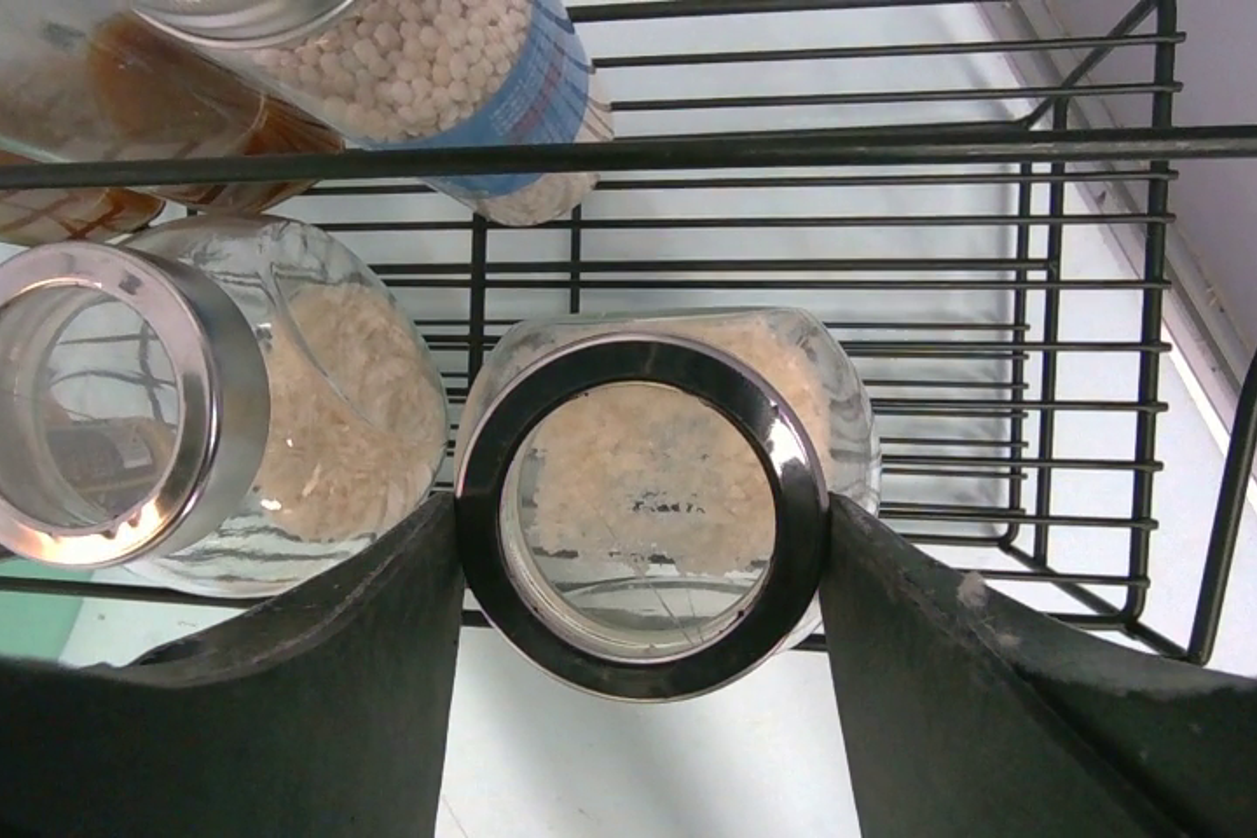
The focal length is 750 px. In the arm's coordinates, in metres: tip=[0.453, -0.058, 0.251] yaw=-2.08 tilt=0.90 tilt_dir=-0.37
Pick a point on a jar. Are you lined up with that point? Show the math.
Jar: pixel (192, 405)
Where the gripper would land if lowered straight down: (646, 508)
Offset right in the picture ≈ -0.089 m
Offset up in the picture ≈ 0.020 m
Picture right, in the arm's axes = (cos(yaw), sin(yaw)) = (cos(-2.08), sin(-2.08)) = (-0.487, -0.873)
Picture up, in the arm's axes = (-sin(yaw), cos(yaw)) = (0.873, -0.487)
Move = offset right · picture right + offset up · picture up = -0.089 · (-0.487, -0.873) + 0.020 · (0.873, -0.487) = (0.061, 0.068) m
Target = tip + move = (0.453, -0.058) + (0.061, 0.068) = (0.514, 0.010) m
Length of the move = √(0.061² + 0.068²) = 0.091 m
Lined up (within 0.02 m)? 0.091 ≥ 0.02, so no
